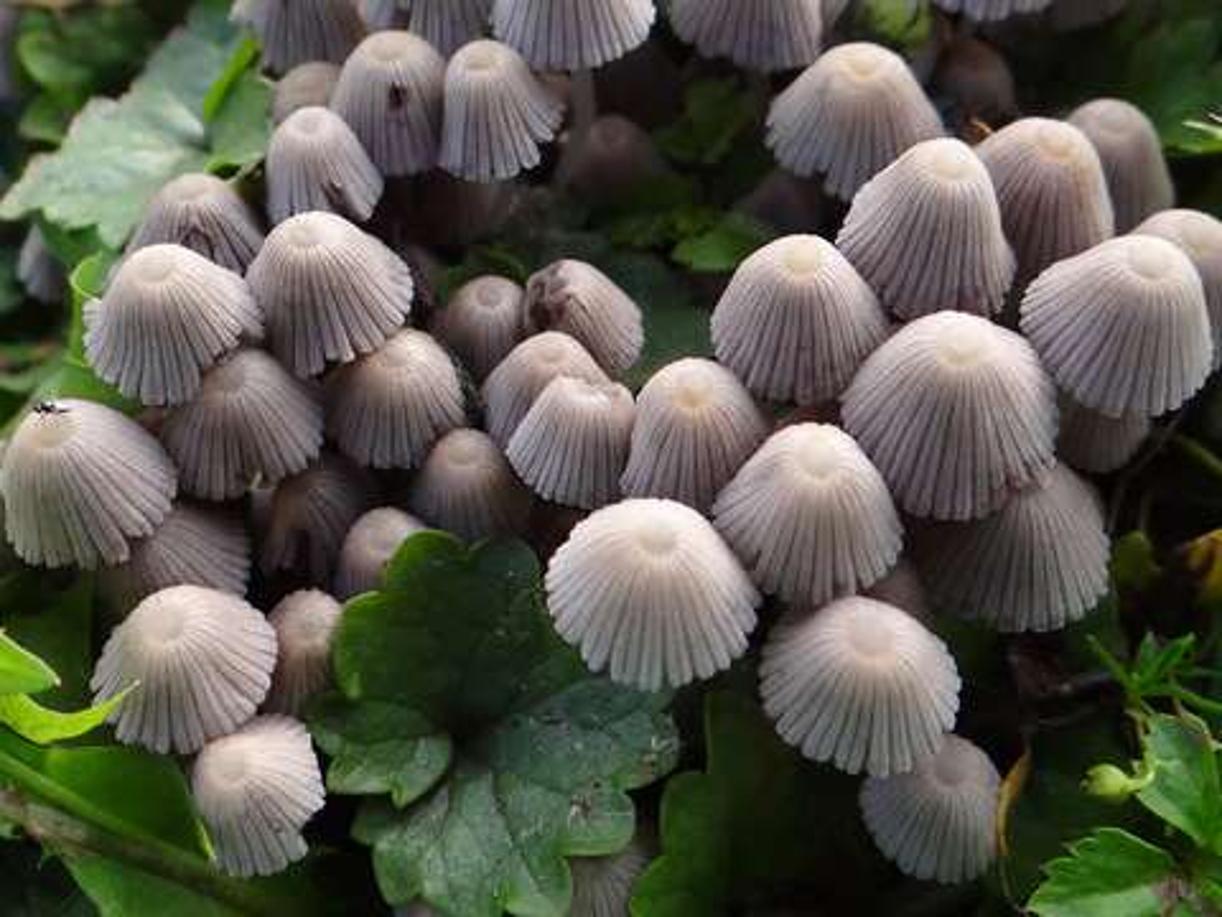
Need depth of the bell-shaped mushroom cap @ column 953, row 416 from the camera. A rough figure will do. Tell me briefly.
That's 0.13m.
